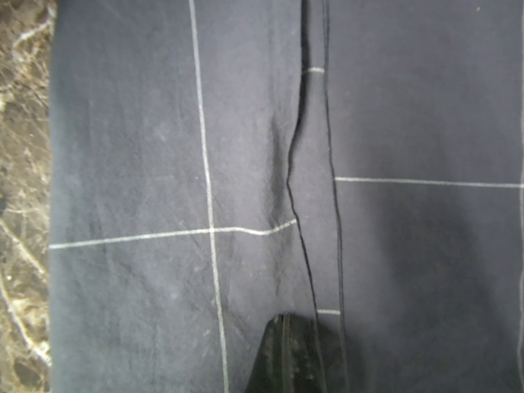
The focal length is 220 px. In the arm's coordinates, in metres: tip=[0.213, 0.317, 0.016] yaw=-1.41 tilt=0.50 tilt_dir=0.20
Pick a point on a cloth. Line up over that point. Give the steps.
Cloth: at (209, 176)
Going straight down, the gripper lands at: (280, 326)
Offset right in the image ≈ -0.031 m
Offset up in the image ≈ 0.060 m
Image right, in the arm's axes = (cos(yaw), sin(yaw)) = (cos(-1.41), sin(-1.41)) = (0.160, -0.987)
Image up, in the arm's axes = (-sin(yaw), cos(yaw)) = (0.987, 0.160)
Move = offset right × image right + offset up × image up = -0.031 × (0.160, -0.987) + 0.060 × (0.987, 0.160) = (0.054, 0.040) m
Goal = tip + move = (0.213, 0.317) + (0.054, 0.040) = (0.267, 0.357) m
Distance to move = √(0.054² + 0.040²) = 0.067 m
Lined up before moving (within 0.02 m)? 0.067 ≥ 0.02, so no
